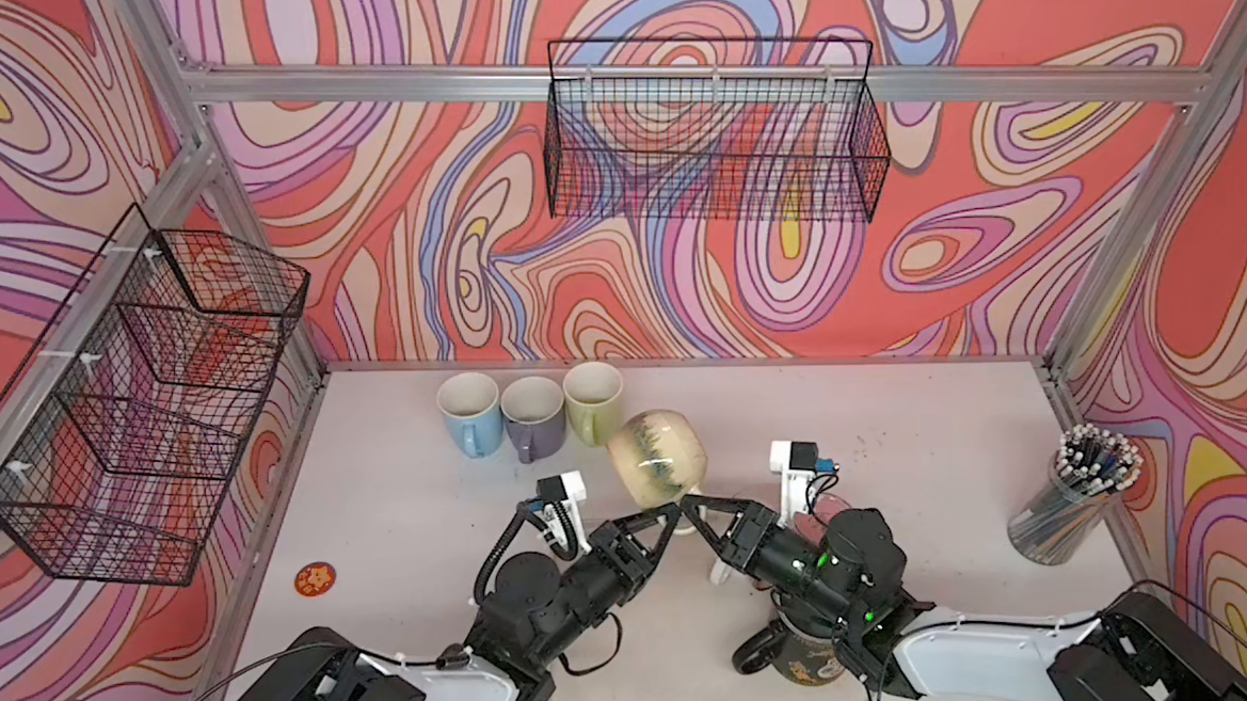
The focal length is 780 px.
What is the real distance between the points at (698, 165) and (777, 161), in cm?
10.4
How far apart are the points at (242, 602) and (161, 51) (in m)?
0.661
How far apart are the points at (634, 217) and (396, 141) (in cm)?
32.0
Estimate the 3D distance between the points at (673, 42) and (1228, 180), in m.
0.676
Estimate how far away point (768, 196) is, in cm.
105.1
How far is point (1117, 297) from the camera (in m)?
1.133
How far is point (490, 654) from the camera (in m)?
0.707
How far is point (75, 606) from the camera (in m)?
0.763
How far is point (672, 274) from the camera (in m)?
1.154
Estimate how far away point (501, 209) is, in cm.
106.4
